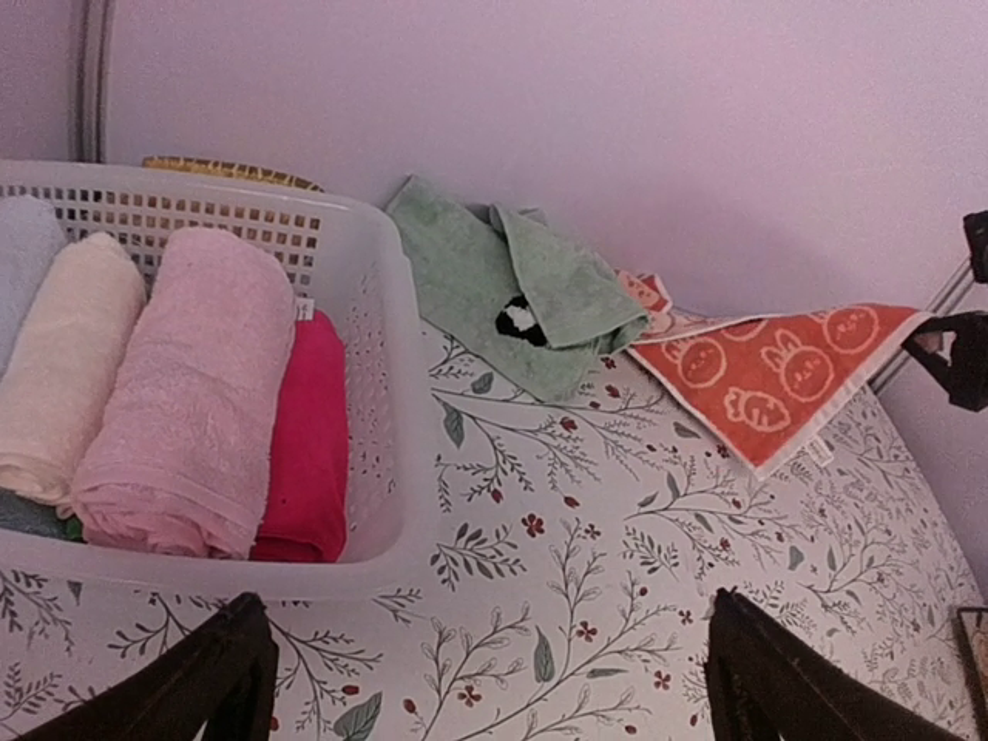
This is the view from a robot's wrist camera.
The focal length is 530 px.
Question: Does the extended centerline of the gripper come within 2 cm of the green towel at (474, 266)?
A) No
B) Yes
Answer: A

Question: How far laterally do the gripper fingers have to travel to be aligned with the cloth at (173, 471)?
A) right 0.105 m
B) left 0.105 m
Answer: B

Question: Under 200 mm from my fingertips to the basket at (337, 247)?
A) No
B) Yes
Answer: A

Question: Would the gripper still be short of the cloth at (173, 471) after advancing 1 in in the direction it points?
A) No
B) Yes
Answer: B

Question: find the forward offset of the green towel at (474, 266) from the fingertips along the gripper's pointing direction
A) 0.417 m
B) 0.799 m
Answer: A

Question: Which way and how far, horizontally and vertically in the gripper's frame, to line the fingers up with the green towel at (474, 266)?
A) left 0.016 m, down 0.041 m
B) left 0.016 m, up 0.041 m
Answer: A

